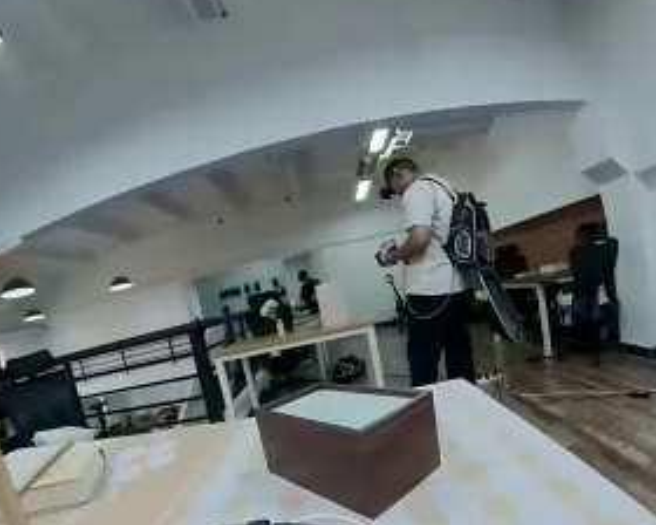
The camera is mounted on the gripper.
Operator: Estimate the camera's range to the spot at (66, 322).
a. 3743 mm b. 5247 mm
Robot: b
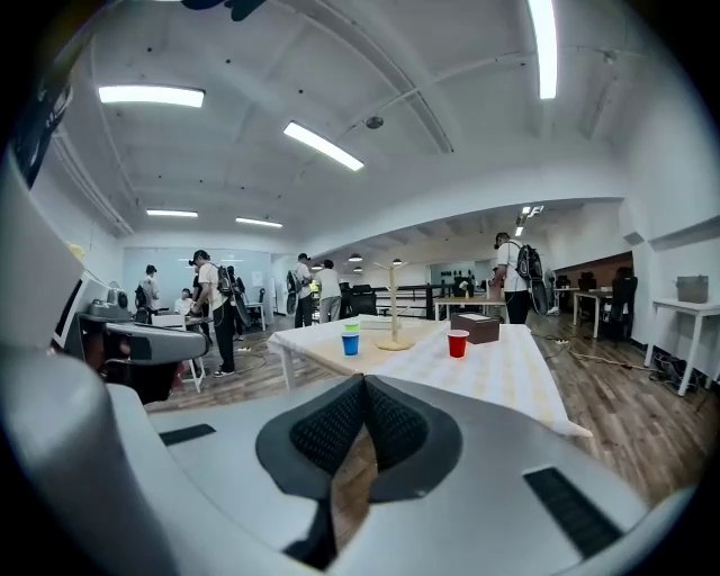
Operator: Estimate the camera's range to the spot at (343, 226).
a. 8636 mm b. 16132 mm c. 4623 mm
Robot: c
